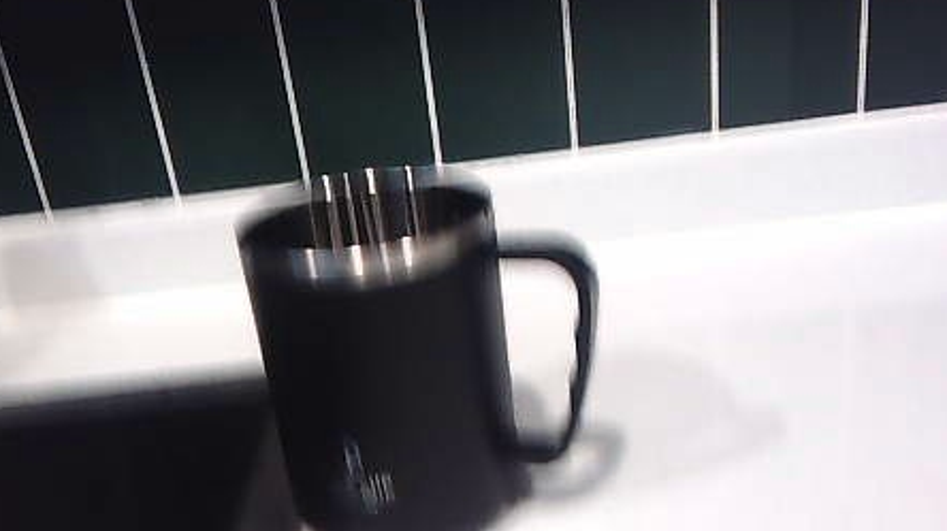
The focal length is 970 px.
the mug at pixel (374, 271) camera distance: 28.7 cm.
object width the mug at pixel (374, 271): 10.8 cm.
